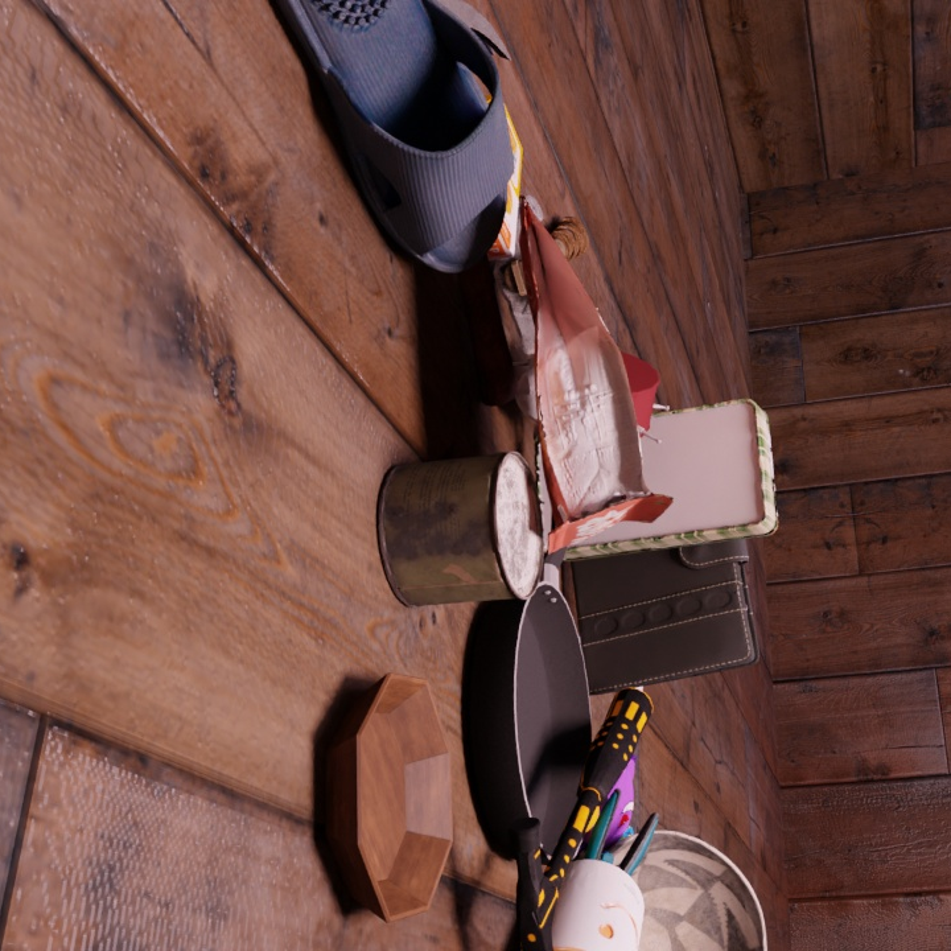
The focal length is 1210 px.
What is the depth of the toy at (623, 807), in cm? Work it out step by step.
Edge pixels: (629, 759), (623, 841)
True span across the line of sight: about 7.1 cm
Span in pixels = sqrt((629 - 623)^2 + (841 - 759)^2) = 82 px
Distance = focal length * true span / span in pixels = 1210 * 7.1 / 82 = 104.8 cm
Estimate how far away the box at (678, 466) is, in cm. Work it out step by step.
Edge pixels: (566, 551), (777, 522)
True span across the line of sight: about 18.2 cm
Span in pixels = sqrt((777 - 566)^2 + (551 - 522)^2) = 213 px
Distance = focal length * true span / span in pixels = 1210 * 18.2 / 213 = 103.4 cm
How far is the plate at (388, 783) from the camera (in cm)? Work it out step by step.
Edge pixels: (390, 673), (388, 921)
True span across the line of sight: about 13.1 cm
Span in pixels = sqrt((390 - 388)^2 + (921 - 673)^2) = 248 px
Distance = focal length * true span / span in pixels = 1210 * 13.1 / 248 = 63.9 cm
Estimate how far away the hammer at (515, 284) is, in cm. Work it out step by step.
Edge pixels: (585, 225), (524, 339)
True span across the line of sight: about 11.6 cm
Span in pixels = sqrt((585 - 524)^2 + (339 - 225)^2) = 129 px
Distance = focal length * true span / span in pixels = 1210 * 11.6 / 129 = 108.8 cm
